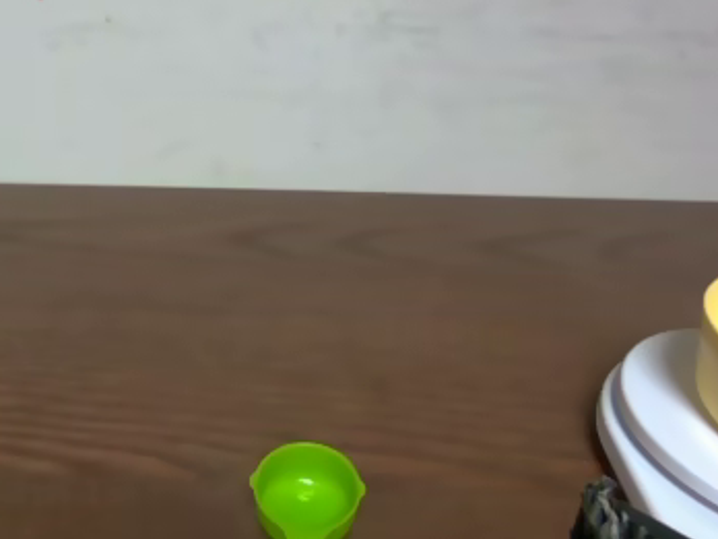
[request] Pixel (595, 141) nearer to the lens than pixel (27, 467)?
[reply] no
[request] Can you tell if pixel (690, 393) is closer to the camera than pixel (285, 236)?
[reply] yes
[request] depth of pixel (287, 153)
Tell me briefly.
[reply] Pixel (287, 153) sits 60.0 centimeters from the camera.
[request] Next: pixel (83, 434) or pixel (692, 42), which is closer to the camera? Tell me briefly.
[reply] Between pixel (83, 434) and pixel (692, 42), the one more in the foreground is pixel (83, 434).
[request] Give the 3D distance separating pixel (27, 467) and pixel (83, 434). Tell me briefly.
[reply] From pixel (27, 467) to pixel (83, 434) it is 3.2 centimeters.
